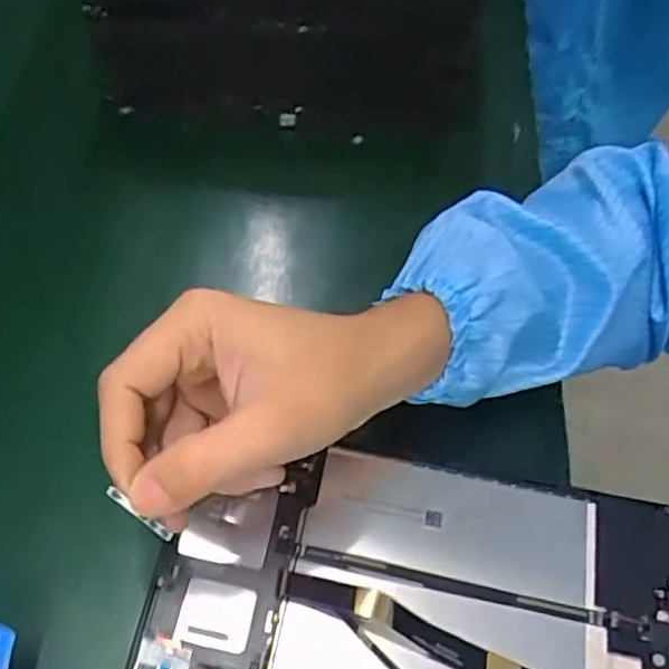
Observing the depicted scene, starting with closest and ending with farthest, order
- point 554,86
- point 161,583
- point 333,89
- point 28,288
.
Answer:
point 161,583 → point 28,288 → point 333,89 → point 554,86

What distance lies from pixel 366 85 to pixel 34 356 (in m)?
0.287

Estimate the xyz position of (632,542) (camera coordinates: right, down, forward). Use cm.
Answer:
(13.7, 9.8, 33.8)

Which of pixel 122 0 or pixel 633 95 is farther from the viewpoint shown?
pixel 633 95

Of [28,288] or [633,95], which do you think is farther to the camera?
[633,95]

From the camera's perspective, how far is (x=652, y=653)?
30.8 cm

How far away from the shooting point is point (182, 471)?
0.238 meters

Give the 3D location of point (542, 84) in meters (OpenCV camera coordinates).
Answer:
(0.219, -0.267, 0.842)

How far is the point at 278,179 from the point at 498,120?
0.161 m

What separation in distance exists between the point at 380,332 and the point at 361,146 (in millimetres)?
245

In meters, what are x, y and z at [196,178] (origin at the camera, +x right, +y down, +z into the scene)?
(-0.106, -0.115, 0.526)

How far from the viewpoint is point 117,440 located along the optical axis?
246 millimetres

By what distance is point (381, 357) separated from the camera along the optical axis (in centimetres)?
30.0

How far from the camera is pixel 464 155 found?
55.1 cm

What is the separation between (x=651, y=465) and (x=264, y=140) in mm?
696

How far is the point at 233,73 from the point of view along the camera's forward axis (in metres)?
0.489

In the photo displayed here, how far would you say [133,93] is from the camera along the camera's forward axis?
0.496 m

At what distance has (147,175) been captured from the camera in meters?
0.506

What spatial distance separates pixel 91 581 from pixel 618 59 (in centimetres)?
77.3

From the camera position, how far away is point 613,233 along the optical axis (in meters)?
0.358

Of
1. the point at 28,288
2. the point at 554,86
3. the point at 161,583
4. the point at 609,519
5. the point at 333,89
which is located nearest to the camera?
the point at 161,583

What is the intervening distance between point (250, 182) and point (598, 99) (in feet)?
1.739

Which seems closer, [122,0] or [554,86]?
[122,0]
